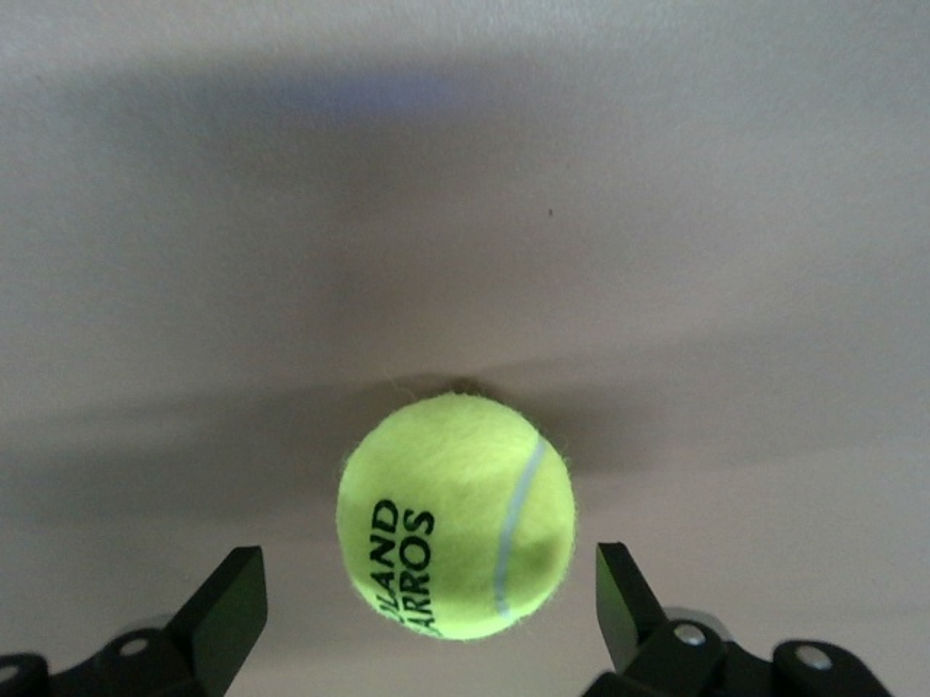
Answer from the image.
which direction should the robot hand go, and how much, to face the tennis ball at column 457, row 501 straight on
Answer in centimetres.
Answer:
0.8 to the right, 2.6 up
